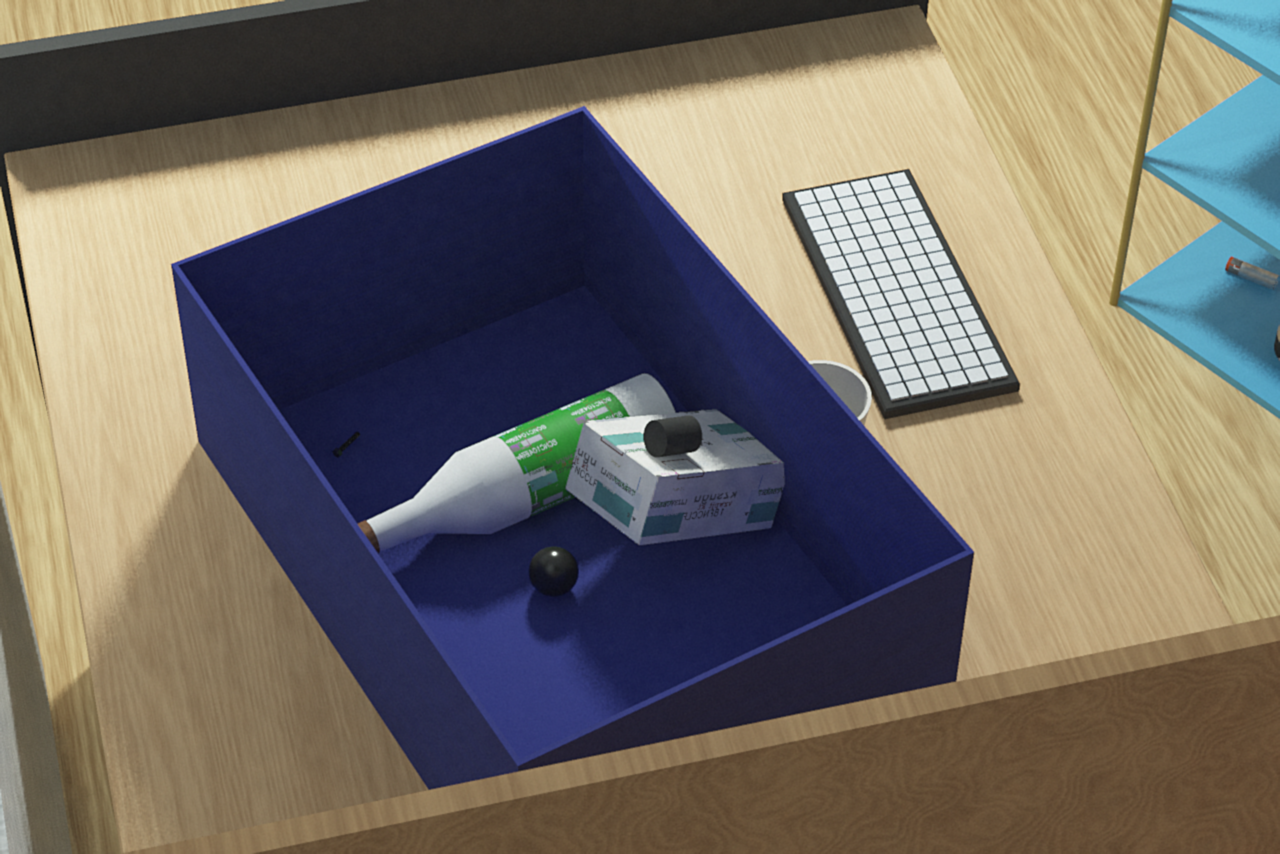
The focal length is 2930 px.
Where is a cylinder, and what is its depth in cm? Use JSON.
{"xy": [672, 436], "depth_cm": 241.5}
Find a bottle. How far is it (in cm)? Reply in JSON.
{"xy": [511, 470], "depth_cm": 249.2}
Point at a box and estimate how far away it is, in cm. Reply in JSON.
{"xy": [676, 484], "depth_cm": 241.4}
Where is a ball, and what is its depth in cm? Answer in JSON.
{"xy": [553, 571], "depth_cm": 245.9}
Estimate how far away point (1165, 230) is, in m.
3.999
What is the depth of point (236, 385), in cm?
241.0
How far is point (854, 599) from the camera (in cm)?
246.7
